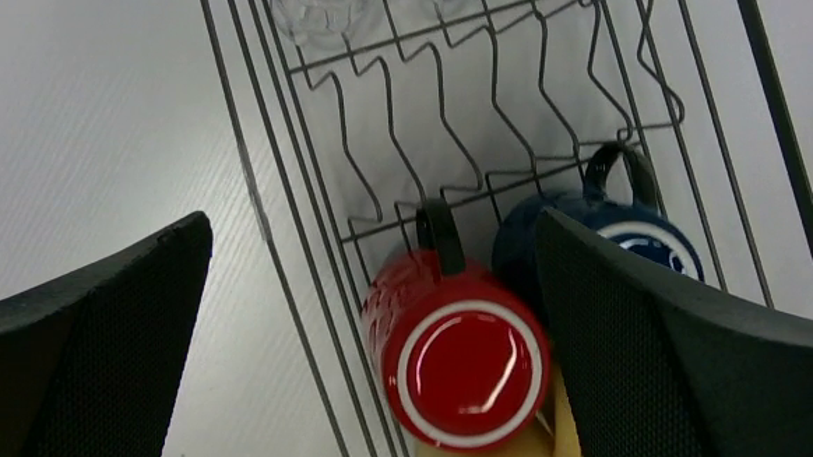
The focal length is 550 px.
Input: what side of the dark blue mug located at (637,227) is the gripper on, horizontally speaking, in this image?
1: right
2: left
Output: 2
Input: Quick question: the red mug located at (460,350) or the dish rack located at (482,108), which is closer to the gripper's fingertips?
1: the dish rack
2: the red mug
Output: 2
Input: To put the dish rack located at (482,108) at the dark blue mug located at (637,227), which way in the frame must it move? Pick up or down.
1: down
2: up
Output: 1
